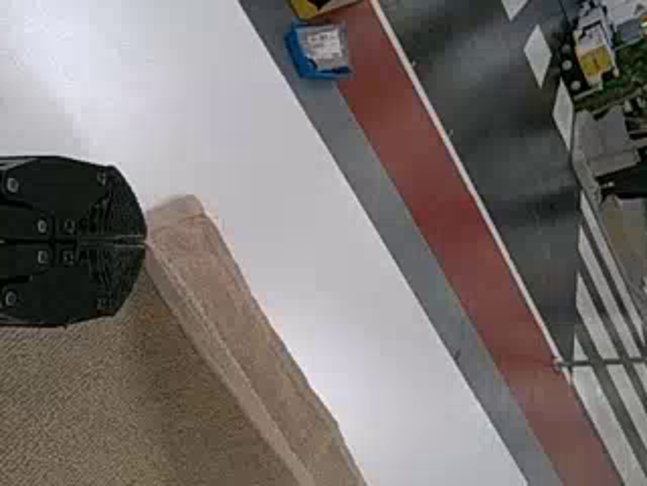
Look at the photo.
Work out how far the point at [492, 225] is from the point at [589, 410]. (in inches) 71.7 inches
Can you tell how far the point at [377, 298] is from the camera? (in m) 0.431 meters
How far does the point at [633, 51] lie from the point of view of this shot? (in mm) 7569 millimeters
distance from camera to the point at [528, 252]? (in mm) 3536 millimeters
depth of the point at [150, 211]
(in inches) 11.1 inches
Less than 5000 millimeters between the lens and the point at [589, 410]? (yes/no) yes
